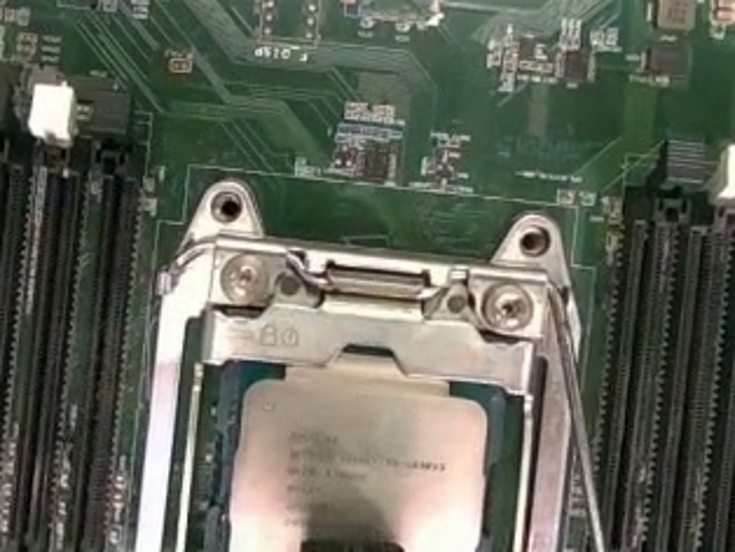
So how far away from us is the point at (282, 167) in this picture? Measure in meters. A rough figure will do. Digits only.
0.17

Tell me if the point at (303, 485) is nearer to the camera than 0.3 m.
yes

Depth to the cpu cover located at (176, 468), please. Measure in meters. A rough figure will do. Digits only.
0.17

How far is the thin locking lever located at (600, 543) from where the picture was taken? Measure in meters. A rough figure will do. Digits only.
0.17

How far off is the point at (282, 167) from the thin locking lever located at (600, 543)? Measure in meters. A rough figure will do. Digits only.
0.09

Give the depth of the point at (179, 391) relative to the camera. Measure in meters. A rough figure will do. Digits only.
0.17

